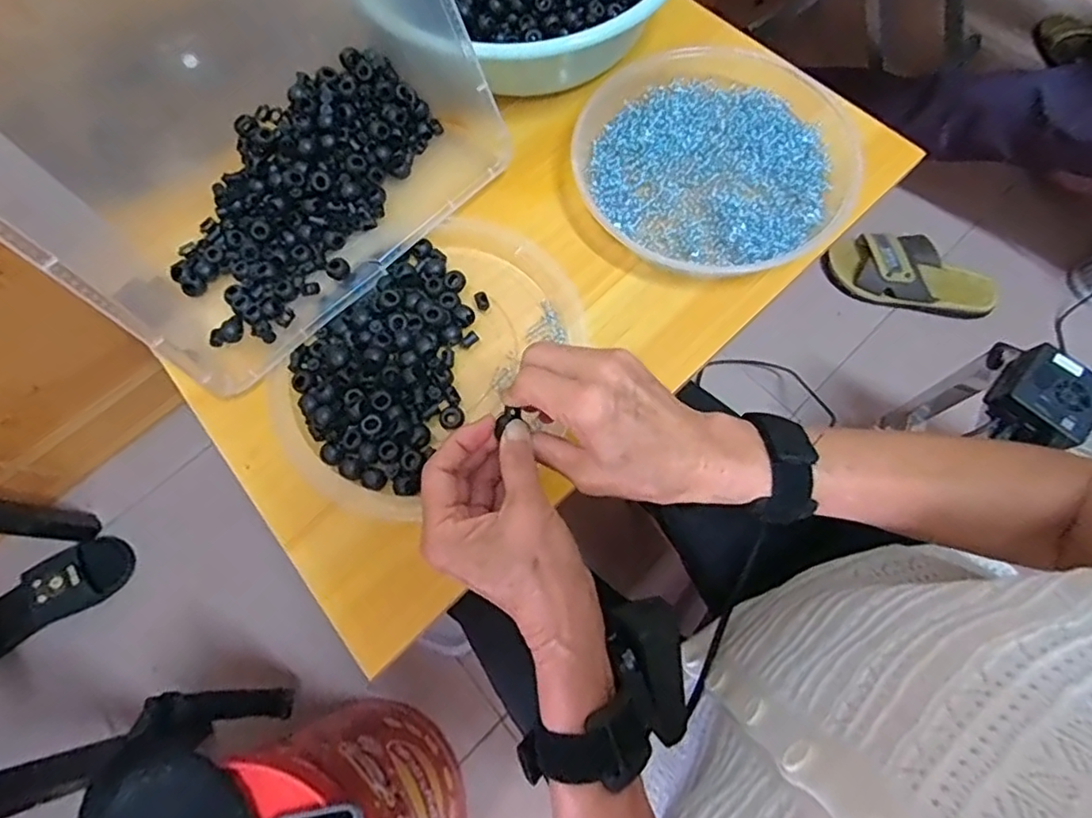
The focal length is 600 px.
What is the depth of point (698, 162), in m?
0.492
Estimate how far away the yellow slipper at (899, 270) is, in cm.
99.4
